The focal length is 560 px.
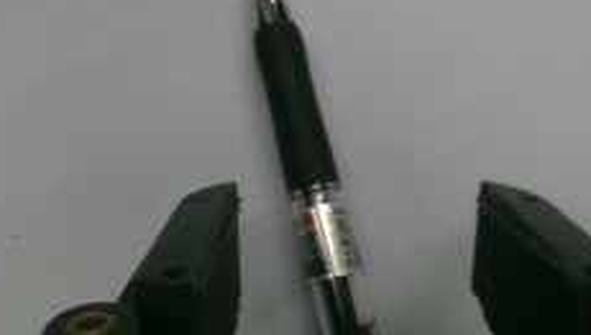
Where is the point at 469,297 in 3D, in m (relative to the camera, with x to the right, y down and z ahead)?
(0.040, 0.030, 0.124)

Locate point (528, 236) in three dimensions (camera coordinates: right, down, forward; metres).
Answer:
(0.034, 0.010, 0.080)

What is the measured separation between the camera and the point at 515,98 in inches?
5.41

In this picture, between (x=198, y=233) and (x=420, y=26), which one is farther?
(x=420, y=26)

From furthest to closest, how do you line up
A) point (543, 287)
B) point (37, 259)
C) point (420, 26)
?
point (420, 26)
point (37, 259)
point (543, 287)

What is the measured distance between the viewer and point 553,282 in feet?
0.234

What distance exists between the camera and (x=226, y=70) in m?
0.134

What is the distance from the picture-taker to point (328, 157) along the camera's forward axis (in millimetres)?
121

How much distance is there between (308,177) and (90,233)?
0.050 m

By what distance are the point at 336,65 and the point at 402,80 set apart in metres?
0.017

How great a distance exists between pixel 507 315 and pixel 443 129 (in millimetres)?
59

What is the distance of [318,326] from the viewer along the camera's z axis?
4.70 inches

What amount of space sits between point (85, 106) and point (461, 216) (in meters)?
0.091

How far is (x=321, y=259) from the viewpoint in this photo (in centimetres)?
11.3

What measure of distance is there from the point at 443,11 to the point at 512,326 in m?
0.087

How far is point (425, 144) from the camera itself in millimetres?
133

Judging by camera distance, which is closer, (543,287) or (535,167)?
(543,287)

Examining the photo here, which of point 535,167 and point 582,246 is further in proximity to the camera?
point 535,167

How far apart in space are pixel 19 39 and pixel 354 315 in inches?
3.94

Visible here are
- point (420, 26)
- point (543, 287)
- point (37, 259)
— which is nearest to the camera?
point (543, 287)

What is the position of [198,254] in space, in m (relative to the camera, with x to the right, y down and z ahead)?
(-0.013, 0.012, 0.073)

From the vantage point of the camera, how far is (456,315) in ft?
0.403

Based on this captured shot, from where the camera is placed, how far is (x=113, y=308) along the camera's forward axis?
0.222ft
